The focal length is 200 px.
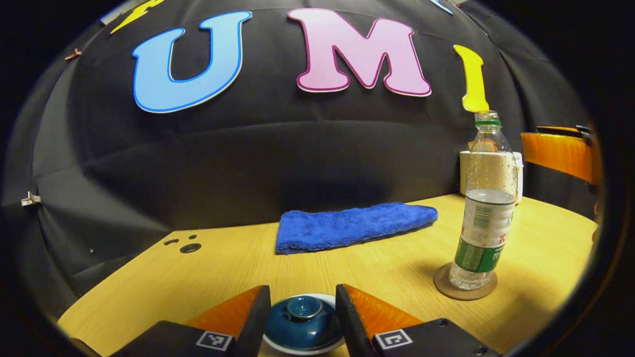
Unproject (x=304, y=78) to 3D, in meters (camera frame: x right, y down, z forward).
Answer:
(-0.022, -0.240, 0.368)

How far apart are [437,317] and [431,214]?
0.881ft

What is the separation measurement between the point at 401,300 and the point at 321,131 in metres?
0.374

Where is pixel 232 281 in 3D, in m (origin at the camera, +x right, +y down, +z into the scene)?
(-0.125, 0.176, 0.240)

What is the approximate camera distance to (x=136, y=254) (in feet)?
1.215

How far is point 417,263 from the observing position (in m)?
0.251

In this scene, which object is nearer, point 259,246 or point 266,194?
point 259,246

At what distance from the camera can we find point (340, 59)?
368mm

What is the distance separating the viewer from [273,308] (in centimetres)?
11.7

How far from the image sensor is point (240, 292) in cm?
21.3

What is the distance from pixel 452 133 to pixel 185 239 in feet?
2.643

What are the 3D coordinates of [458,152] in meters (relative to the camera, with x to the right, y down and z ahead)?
(0.428, -0.098, 0.487)

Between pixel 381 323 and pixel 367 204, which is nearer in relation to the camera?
pixel 381 323

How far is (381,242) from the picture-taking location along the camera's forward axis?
1.122ft

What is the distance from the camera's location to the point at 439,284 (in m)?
0.185

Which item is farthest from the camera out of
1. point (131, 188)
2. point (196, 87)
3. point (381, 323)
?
point (131, 188)

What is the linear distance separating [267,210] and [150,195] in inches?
13.03

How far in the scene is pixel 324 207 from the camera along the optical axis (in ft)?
1.594

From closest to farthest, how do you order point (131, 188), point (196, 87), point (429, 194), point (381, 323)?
point (381, 323) → point (196, 87) → point (131, 188) → point (429, 194)

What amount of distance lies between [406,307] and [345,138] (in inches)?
14.75

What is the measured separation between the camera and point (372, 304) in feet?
0.322

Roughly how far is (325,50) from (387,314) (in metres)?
0.492
